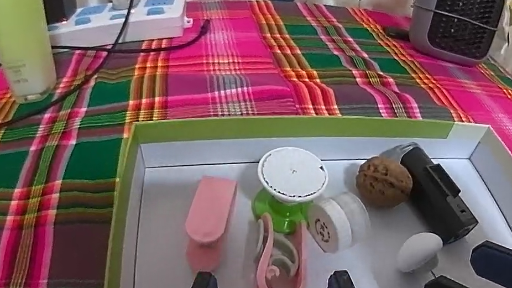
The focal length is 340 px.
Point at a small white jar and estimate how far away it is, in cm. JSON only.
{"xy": [335, 228], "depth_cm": 15.2}
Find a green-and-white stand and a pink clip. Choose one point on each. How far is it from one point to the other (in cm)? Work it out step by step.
Green-and-white stand: at (291, 178), depth ≈ 15.8 cm
Pink clip: at (280, 272), depth ≈ 14.6 cm
Offset across the image ≈ 4.2 cm
Depth offset = 15.8 - 14.6 = 1.2 cm
Distance = sqrt(offset across the image^2 + depth offset^2) = sqrt(4.2^2 + 1.2^2) = 4.4 cm
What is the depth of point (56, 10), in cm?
27.5
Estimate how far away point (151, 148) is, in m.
0.182
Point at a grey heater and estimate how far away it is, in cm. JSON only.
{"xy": [459, 6], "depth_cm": 30.1}
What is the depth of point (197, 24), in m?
0.344
